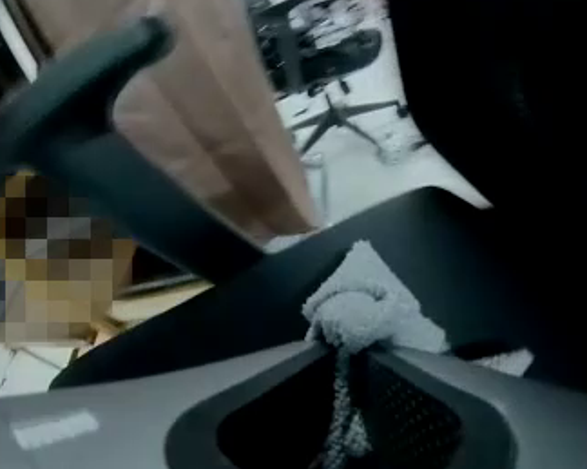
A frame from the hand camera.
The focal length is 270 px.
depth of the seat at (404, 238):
0.200 metres
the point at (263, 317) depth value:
0.210 metres
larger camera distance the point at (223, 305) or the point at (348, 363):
The point at (223, 305)
